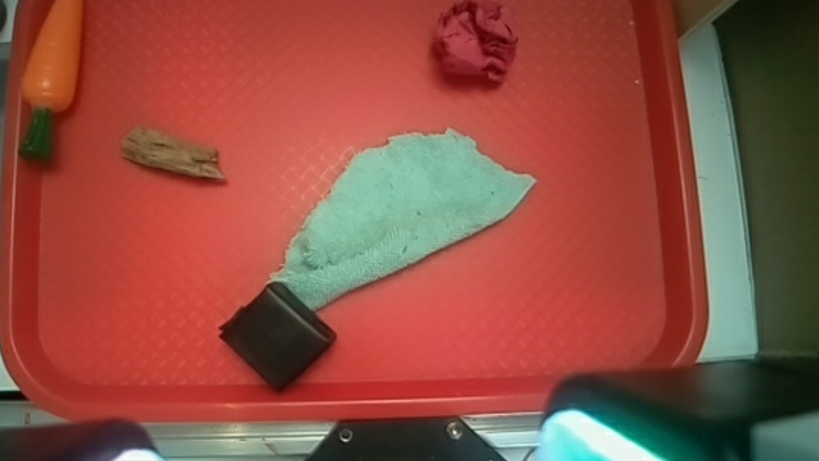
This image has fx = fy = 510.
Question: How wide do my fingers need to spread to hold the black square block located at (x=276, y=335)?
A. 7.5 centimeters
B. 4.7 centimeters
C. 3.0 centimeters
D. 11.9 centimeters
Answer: B

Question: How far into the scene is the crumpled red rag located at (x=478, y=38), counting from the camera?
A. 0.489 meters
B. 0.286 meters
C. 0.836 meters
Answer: B

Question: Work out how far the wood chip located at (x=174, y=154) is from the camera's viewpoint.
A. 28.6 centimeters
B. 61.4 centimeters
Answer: A

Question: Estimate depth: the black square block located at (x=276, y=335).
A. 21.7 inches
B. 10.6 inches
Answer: B

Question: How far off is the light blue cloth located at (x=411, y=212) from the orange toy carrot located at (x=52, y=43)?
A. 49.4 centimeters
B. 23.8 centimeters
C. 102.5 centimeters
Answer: B

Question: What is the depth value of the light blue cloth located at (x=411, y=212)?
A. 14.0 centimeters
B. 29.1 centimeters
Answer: B

